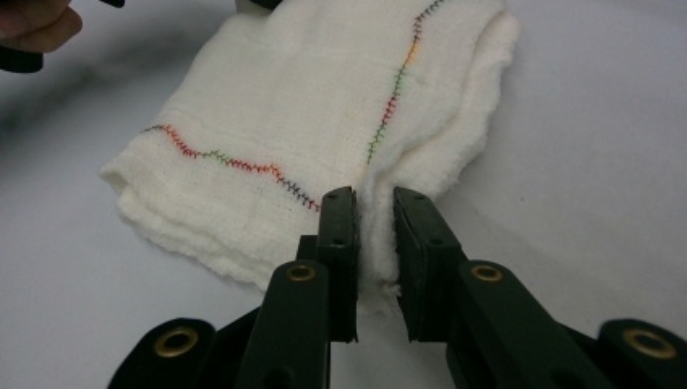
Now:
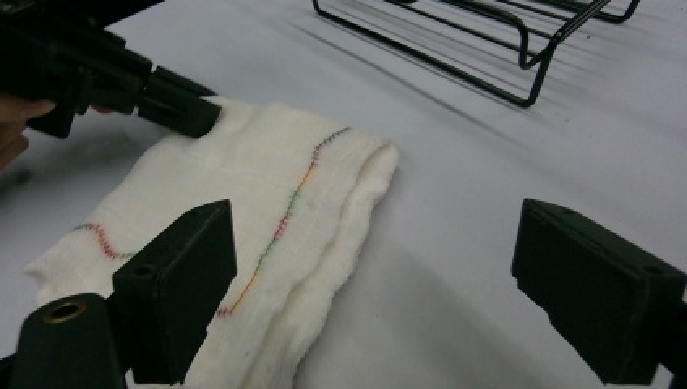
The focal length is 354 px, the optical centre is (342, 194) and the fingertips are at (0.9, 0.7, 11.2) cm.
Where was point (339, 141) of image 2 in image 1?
[445, 10]
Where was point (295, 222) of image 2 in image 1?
[406, 102]
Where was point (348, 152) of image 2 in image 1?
[459, 21]
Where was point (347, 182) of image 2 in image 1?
[462, 55]
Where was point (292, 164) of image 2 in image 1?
[390, 39]
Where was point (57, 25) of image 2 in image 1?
out of view
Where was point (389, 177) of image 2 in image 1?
[512, 47]
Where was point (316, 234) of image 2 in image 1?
[434, 109]
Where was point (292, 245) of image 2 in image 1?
[406, 123]
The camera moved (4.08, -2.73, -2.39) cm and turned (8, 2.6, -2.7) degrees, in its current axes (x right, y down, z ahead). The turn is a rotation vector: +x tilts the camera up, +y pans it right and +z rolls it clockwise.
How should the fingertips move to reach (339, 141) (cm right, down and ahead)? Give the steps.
Match in image 1: (445, 10)
Lens distortion: small
Without the rotation = (445, 10) rotated by (-8, -2.6, 2.7) degrees = (429, 75)
Parallax in x = 429 - 339 = 90 px
Pixels from centre = 429 - 342 = 87 px
Depth = (focal length × move right - pixels from centre × move ahead) / parallax = (354 × 4.08 - 87 × (-2.39)) / 90 = (1444.32 - (-207.93)) / 90 = 1652.25 / 90 = 18.4 cm
Right of the camera = (x - centre x) × depth / focal length = (339 - 342) × 18.4 / 354 = -0.2 cm
Down from the camera = (y - centre y) × depth / focal length = (141 - 194) × 18.4 / 354 = -2.8 cm
Offset = (right, down, depth) - fingertips = (-0.2, -2.8, 18.4) - (0.9, 0.7, 11.2) = (-1.1, -3.5, 7.2) cm
Between the fingers? no
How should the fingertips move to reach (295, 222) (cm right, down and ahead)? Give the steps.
Match in image 1: (406, 102)
Lens distortion: small
Without the rotation = (406, 102) rotated by (-8, -2.6, 2.7) degrees = (391, 156)
Parallax in x = 391 - 295 = 96 px
Pixels from centre = 391 - 342 = 49 px
Depth = (focal length × move right - pixels from centre × move ahead) / parallax = (354 × 4.08 - 49 × (-2.39)) / 96 = (1444.32 - (-117.11)) / 96 = 1561.43 / 96 = 16.3 cm
Right of the camera = (x - centre x) × depth / focal length = (295 - 342) × 16.3 / 354 = -2.2 cm
Down from the camera = (y - centre y) × depth / focal length = (222 - 194) × 16.3 / 354 = 1.3 cm
Offset = (right, down, depth) - fingertips = (-2.2, 1.3, 16.3) - (0.9, 0.7, 11.2) = (-3.1, 0.6, 5.1) cm
Between the fingers? no
